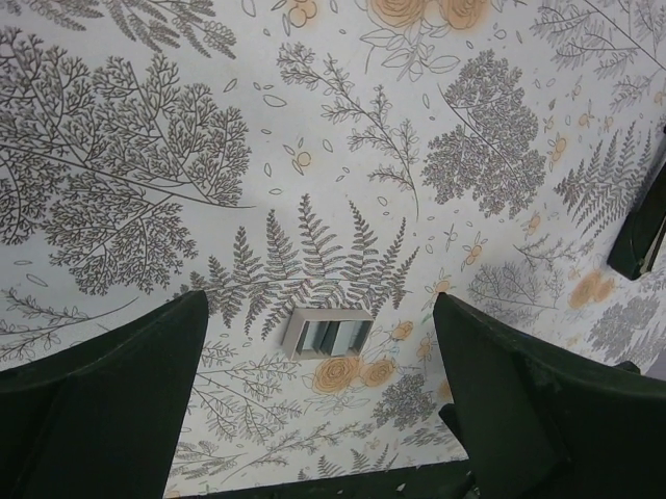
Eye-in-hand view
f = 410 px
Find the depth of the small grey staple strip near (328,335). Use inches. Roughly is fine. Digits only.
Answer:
10
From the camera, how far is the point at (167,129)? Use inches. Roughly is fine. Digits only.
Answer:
7
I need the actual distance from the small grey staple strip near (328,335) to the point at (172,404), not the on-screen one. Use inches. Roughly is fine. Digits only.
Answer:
6
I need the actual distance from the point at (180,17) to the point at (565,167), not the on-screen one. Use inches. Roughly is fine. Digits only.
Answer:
11
